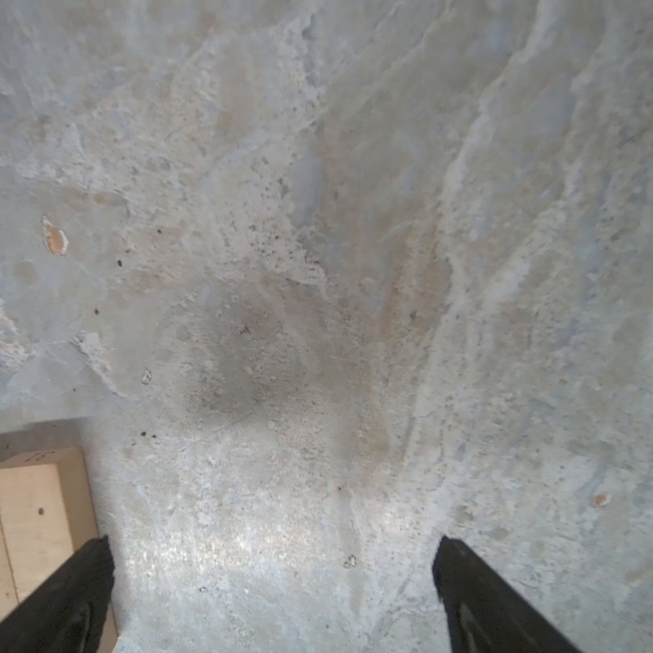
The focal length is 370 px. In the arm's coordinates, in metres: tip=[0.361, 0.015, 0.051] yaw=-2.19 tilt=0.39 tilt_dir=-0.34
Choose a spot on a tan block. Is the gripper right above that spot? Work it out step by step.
Tan block: at (41, 488)
Going straight down, the gripper lands at: (279, 492)
Gap right in the image: about -0.080 m
Gap up in the image: about 0.005 m
Image right, in the arm's axes = (cos(yaw), sin(yaw)) = (cos(-2.19), sin(-2.19)) = (-0.580, -0.814)
Image up, in the arm's axes = (-sin(yaw), cos(yaw)) = (0.814, -0.580)
Move = gap right * image right + gap up * image up = -0.080 * (-0.580, -0.814) + 0.005 * (0.814, -0.580) = (0.050, 0.062) m
New position = tip + move = (0.361, 0.015) + (0.050, 0.062) = (0.411, 0.077) m
Length of the move = sqrt(0.050^2 + 0.062^2) = 0.080 m
Lined up (within 0.02 m)? 0.080 >= 0.02, so no
